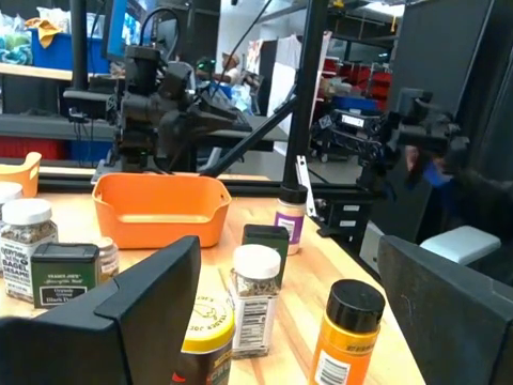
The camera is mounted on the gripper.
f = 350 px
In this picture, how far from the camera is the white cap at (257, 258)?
32.0 cm
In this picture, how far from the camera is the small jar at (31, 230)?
36.7 cm
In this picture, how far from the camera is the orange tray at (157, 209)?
64.1 cm
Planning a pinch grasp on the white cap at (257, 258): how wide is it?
4.3 cm
